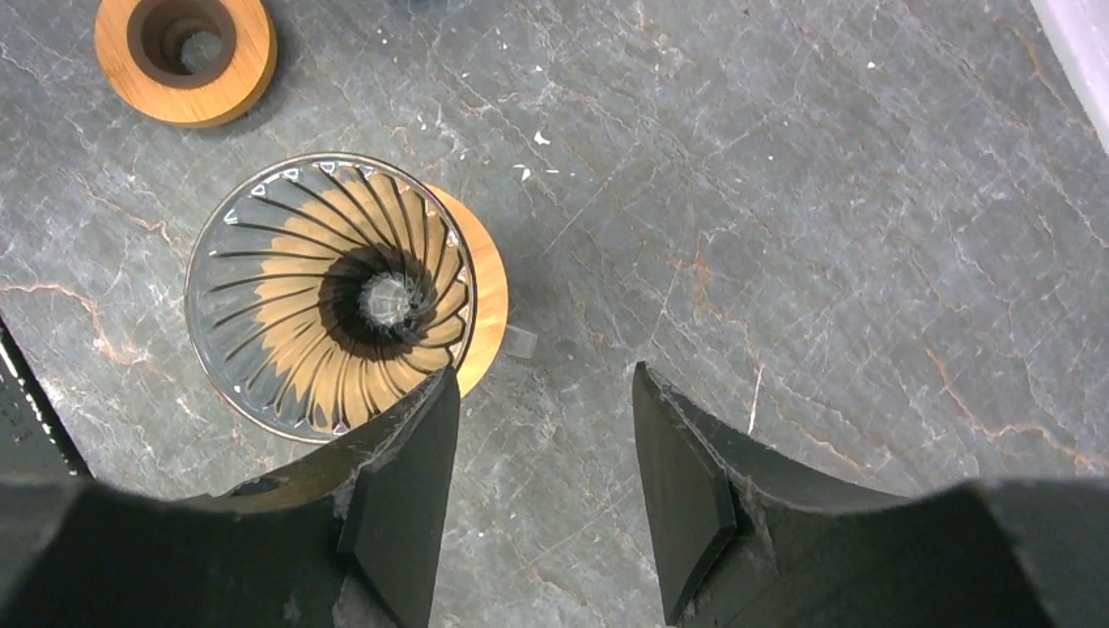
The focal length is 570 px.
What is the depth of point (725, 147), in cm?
37.7
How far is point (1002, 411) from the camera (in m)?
0.390
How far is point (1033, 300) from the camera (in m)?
0.392
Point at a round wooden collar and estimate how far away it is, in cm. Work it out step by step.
Location: (144, 26)
Endpoints: (100, 63), (275, 63)
Size in pixels = 275 - 100 = 175 px
Physical size ~ 9.9 cm
Distance = focal length * physical size / size in pixels = 570 * 9.9 / 175 = 32.2 cm
